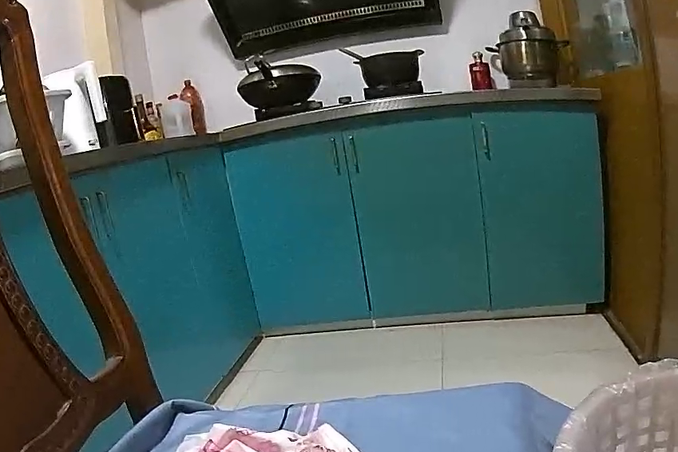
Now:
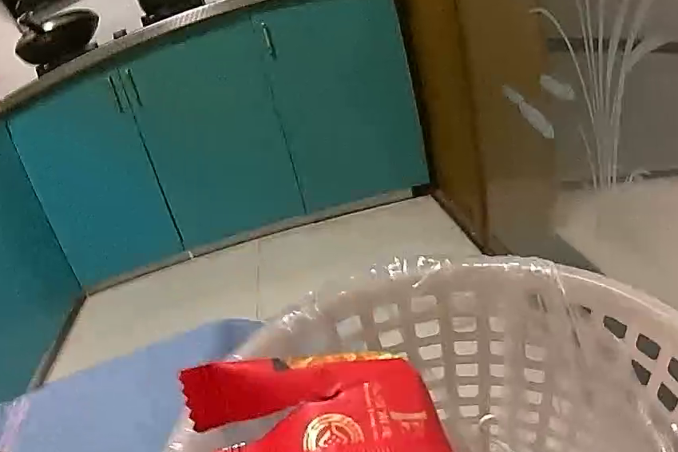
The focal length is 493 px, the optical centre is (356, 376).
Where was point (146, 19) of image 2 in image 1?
[368, 91]
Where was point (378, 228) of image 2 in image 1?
[554, 336]
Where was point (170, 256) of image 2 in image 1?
[354, 320]
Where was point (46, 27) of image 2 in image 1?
[273, 73]
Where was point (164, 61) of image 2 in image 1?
[385, 136]
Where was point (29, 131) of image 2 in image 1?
[244, 167]
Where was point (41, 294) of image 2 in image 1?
[228, 322]
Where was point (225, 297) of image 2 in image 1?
[409, 370]
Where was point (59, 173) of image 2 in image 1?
[266, 215]
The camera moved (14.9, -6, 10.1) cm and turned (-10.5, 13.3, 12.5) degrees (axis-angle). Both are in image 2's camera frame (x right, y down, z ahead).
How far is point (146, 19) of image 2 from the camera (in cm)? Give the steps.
In image 1: (368, 91)
Lens distortion: too large to triangulate
Depth ≈ 118.7 cm
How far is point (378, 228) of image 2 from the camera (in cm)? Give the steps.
In image 1: (554, 336)
Lens distortion: too large to triangulate
Depth ≈ 145.1 cm
